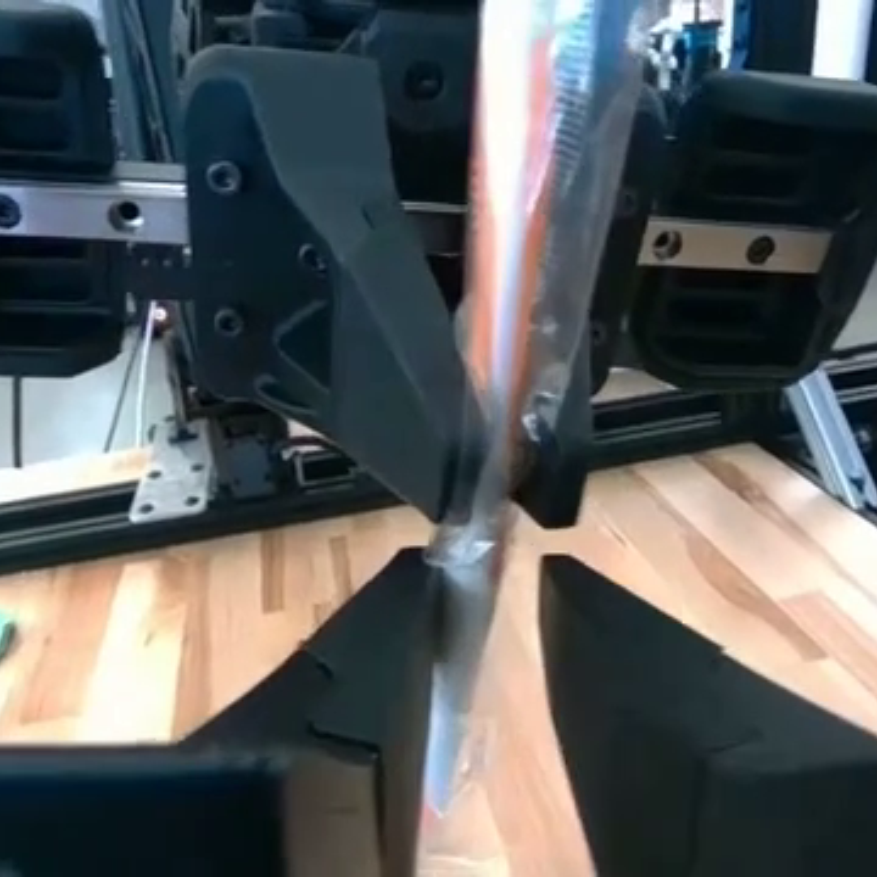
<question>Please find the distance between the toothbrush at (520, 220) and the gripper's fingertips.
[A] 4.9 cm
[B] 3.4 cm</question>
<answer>[A]</answer>
